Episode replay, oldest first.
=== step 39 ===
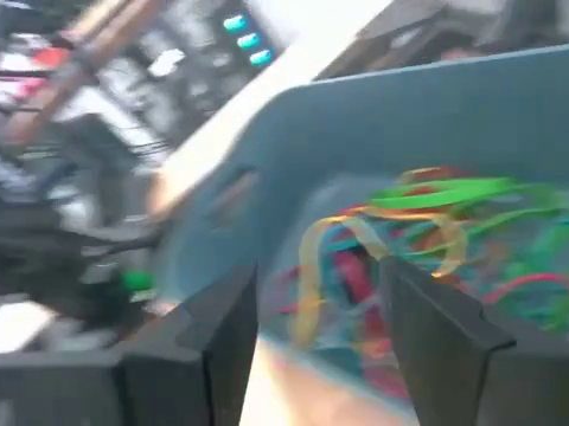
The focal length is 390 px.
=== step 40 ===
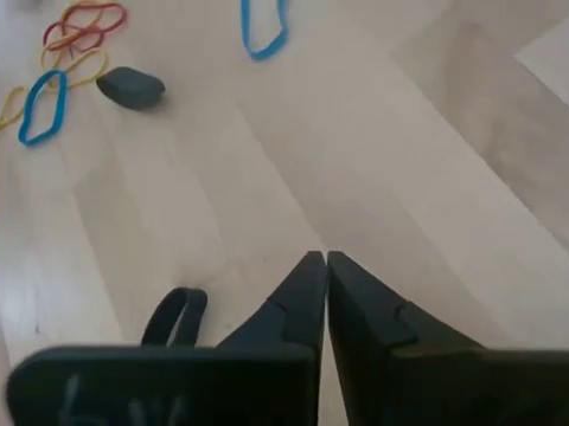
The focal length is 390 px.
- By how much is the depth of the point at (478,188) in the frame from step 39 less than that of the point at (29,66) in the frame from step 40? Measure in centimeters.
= 16.7
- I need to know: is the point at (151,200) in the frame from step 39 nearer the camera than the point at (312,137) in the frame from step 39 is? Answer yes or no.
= No.
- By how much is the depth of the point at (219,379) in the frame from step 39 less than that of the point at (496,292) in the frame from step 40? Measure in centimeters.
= 11.3
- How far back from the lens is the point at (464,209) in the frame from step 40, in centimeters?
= 19.2
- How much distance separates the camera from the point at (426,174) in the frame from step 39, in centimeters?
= 22.7
